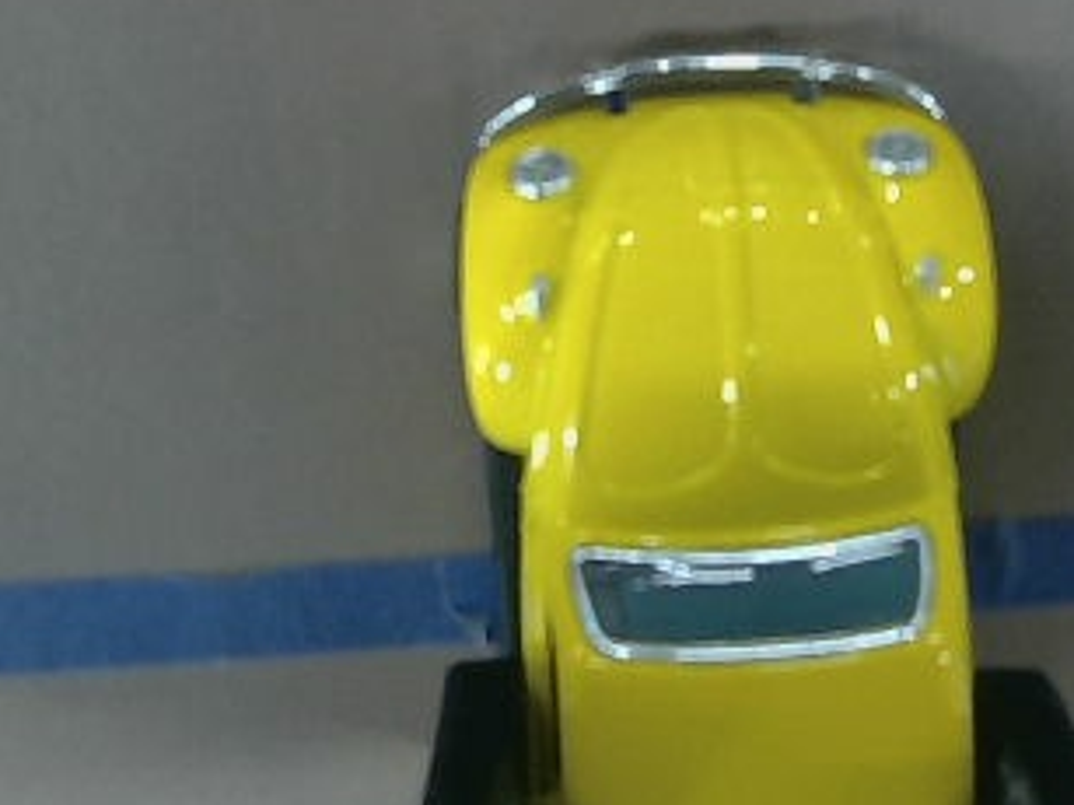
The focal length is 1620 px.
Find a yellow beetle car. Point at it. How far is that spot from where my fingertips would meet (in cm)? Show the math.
Where the fingertips would meet: pixel (747, 761), depth ≈ 16.0 cm
Yellow beetle car: pixel (725, 246), depth ≈ 13.7 cm
Forward = object depth - fingertip depth = 13.7 - 16.0 = -2.3 cm
Right of the fingertips ≈ -0.4 cm
Down from the fingertips ≈ -5.2 cm
Distance = sqrt(forward^2 + right^2 + down^2) = sqrt((-2.3)^2 + (-0.4)^2 + (-5.2)^2) = 5.7 cm
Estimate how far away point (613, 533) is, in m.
0.13
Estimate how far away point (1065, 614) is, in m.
0.17
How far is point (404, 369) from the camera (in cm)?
15.9
